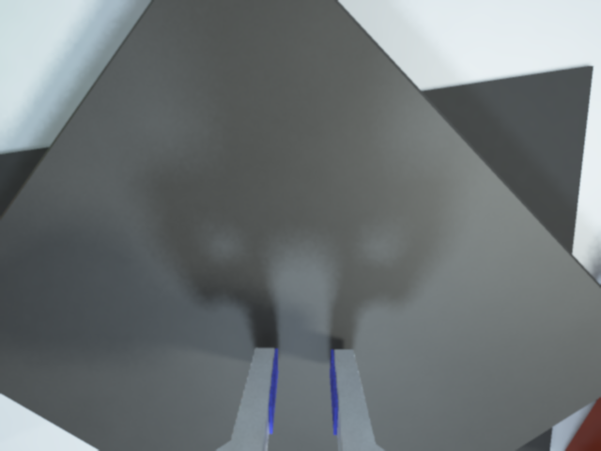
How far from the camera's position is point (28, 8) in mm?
142

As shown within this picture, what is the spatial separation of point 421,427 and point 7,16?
20.8cm

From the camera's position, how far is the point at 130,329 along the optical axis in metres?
0.142

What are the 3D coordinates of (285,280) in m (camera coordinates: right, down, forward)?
(-0.005, 0.018, 0.134)

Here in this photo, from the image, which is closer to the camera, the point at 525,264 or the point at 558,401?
the point at 525,264

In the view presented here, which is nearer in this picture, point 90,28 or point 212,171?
point 212,171

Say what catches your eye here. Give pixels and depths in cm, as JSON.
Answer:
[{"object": "box", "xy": [285, 245], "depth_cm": 12.9}]

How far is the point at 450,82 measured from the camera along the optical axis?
14.9cm

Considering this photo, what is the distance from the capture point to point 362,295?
5.35 inches

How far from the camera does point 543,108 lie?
15.1cm

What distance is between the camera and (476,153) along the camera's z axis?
0.118m

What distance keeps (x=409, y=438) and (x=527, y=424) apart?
0.044 metres

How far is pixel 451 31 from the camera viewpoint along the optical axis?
143mm

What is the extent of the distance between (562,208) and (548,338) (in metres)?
0.055

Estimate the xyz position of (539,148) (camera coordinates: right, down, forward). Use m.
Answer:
(0.090, -0.029, 0.157)

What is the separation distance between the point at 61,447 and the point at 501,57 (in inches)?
10.84

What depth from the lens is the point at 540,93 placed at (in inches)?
5.87

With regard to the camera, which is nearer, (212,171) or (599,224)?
(212,171)
